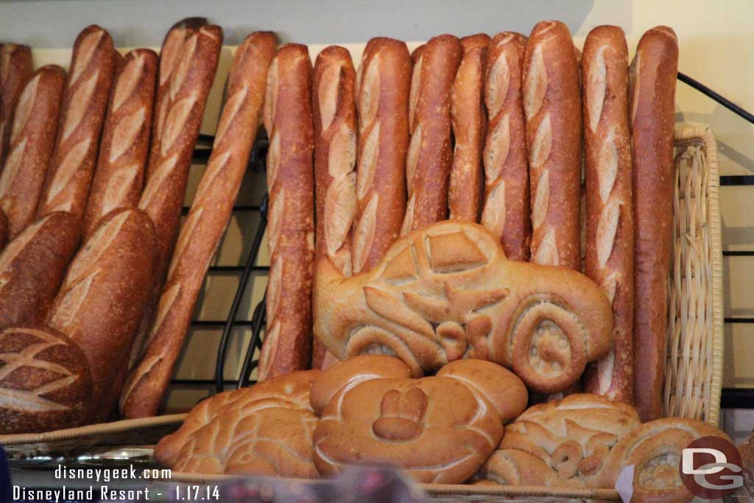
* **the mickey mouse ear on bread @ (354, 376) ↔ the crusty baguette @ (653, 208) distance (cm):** 46
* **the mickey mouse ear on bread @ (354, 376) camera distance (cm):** 145
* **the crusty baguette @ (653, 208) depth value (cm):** 161
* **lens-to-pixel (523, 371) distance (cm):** 148
